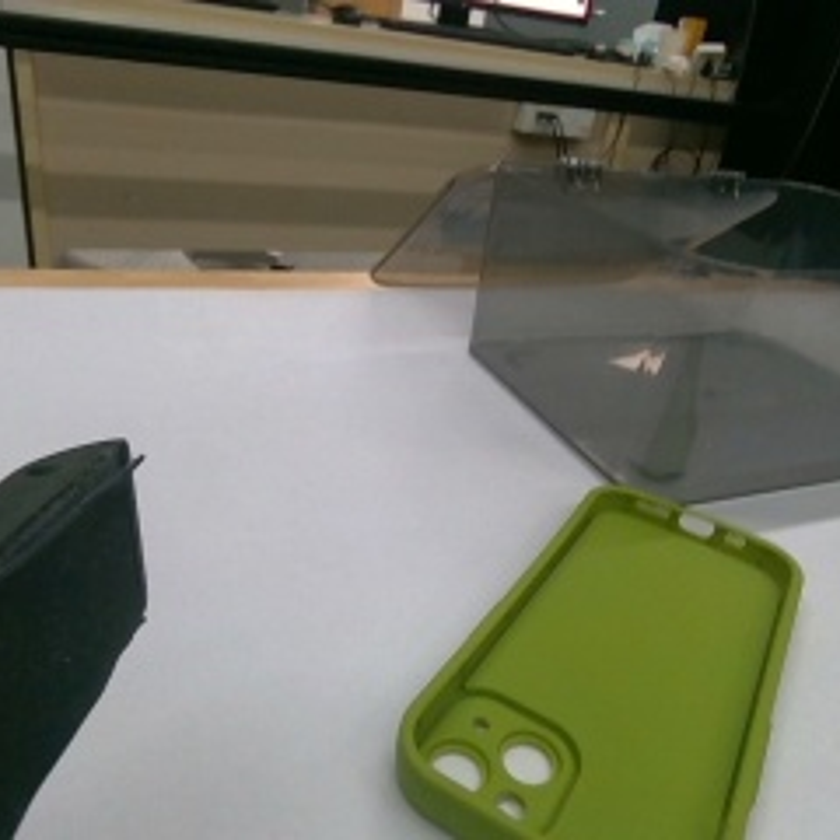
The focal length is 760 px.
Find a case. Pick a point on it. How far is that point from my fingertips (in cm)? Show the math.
Where the fingertips would meet: at (486, 470), depth ≈ 11.4 cm
Case: at (614, 677), depth ≈ 21.5 cm
Forward = object depth - fingertip depth = 21.5 - 11.4 = 10.1 cm
Right of the fingertips ≈ 4.5 cm
Down from the fingertips ≈ 6.5 cm
Distance = √(forward² + right² + down²) = √(10.1² + 4.5² + 6.5²) = 12.8 cm
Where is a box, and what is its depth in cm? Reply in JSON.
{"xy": [768, 341], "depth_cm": 27.2}
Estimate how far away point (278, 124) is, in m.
1.39
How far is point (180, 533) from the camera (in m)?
0.25
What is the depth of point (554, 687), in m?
0.21
